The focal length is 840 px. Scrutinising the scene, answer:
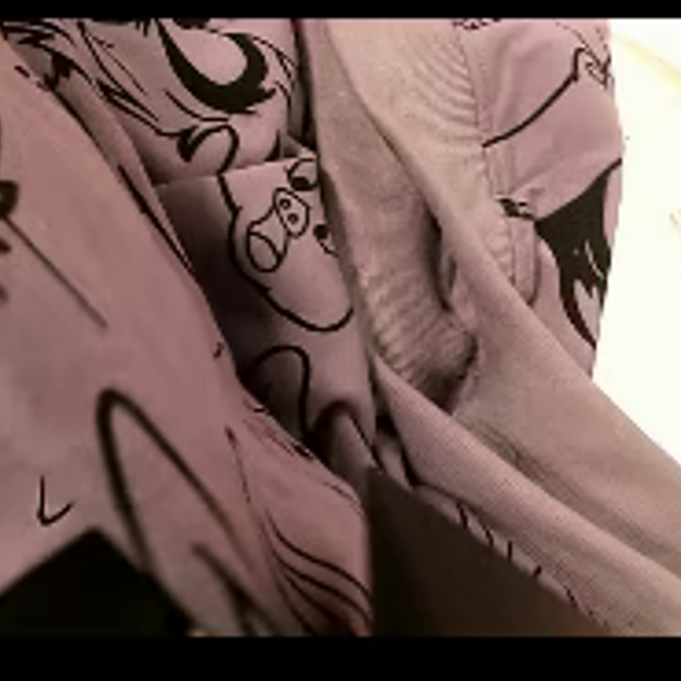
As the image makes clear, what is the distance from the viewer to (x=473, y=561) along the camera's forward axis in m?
0.14

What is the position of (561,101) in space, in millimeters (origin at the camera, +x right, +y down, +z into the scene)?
(81, -88, 324)

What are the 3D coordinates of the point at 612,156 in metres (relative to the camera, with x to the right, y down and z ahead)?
(0.099, -0.067, 0.325)

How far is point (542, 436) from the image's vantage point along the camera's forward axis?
0.990 ft

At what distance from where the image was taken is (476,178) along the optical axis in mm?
318

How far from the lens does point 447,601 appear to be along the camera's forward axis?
0.13m

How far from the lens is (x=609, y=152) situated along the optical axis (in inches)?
12.77

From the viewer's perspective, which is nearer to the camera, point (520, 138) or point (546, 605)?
point (546, 605)

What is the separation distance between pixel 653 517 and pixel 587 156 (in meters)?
0.13

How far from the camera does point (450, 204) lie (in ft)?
1.02

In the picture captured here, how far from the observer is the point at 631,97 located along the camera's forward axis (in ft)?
1.15

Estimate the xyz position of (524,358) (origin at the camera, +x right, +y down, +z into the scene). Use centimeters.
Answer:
(6.4, 0.7, 30.3)

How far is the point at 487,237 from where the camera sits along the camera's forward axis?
312 millimetres

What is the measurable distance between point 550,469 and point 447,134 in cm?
12.7

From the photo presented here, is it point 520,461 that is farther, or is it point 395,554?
point 520,461

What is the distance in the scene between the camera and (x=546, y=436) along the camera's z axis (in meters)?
0.30

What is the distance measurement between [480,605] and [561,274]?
20.7 centimetres

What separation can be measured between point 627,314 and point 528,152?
72 mm

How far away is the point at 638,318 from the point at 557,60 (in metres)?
0.10

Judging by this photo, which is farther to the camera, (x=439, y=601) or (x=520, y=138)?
(x=520, y=138)
